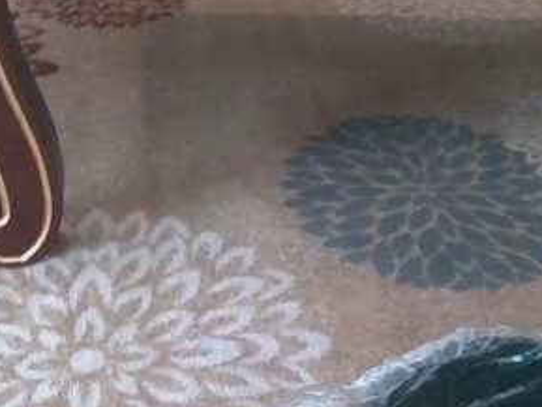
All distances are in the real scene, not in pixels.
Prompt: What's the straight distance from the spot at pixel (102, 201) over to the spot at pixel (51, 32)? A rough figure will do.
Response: Around 450 millimetres.

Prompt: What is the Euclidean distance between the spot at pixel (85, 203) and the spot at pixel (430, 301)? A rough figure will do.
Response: Around 408 millimetres.

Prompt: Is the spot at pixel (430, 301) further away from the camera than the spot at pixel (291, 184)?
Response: No.

